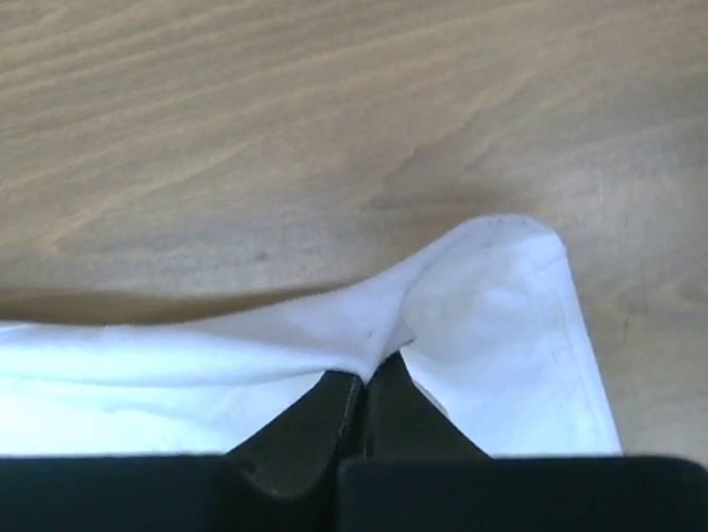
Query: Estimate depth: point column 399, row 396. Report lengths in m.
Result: Close to 0.103 m.
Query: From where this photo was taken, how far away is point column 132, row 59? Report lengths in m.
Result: Approximately 0.263 m.
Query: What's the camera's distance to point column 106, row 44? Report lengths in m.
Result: It's roughly 0.266 m from the lens.
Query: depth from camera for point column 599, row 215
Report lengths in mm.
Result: About 228 mm from the camera.
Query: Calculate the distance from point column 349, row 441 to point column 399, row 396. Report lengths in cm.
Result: Around 1.7 cm, point to point.
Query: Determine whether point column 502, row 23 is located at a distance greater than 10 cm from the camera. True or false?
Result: True
